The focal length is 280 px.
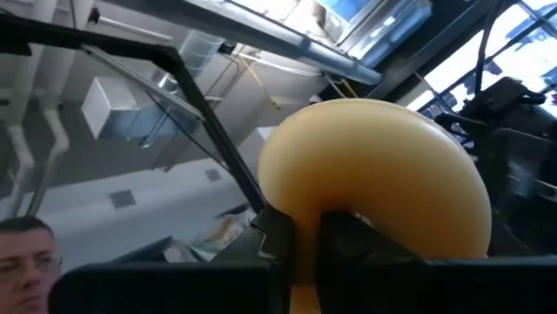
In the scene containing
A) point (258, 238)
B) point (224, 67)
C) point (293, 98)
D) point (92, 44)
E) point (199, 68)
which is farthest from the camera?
point (293, 98)

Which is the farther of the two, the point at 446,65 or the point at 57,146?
the point at 446,65

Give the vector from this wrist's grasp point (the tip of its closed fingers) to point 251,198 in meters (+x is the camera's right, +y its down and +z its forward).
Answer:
(-0.071, 0.082, 0.562)

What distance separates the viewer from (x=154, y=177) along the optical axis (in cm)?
411.2

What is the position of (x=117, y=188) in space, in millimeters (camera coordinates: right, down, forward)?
(-2106, 434, 3717)

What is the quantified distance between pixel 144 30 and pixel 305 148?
2.661m

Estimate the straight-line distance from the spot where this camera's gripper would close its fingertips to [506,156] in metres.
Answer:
0.154

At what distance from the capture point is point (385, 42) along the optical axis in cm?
431.2

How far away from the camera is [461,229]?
79mm

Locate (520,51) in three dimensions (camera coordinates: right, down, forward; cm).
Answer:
(332.1, -143.2, 383.9)

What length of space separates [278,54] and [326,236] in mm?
2456

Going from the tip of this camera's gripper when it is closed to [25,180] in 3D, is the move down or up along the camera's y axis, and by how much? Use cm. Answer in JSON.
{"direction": "down", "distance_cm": 21.4}

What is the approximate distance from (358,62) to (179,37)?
2.454 metres

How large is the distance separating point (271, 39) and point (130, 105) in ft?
4.189

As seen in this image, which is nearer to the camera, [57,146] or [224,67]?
[57,146]

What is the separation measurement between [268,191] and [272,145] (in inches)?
0.58

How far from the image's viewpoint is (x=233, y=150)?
0.706 metres

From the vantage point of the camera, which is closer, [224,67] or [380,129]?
[380,129]

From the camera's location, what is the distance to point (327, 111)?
0.287 feet

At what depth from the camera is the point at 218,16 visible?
166.9 cm

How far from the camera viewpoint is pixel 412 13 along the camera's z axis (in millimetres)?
3916

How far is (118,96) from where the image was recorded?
2324 millimetres

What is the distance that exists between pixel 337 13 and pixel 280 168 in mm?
3876

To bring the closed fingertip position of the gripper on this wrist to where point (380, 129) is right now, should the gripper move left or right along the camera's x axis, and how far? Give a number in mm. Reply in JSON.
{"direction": "right", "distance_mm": 19}

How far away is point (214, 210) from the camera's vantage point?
14.275 ft

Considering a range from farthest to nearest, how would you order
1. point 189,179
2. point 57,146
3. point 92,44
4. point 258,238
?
point 189,179
point 57,146
point 92,44
point 258,238

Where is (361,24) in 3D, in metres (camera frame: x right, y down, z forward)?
(1.084, -1.686, 3.635)
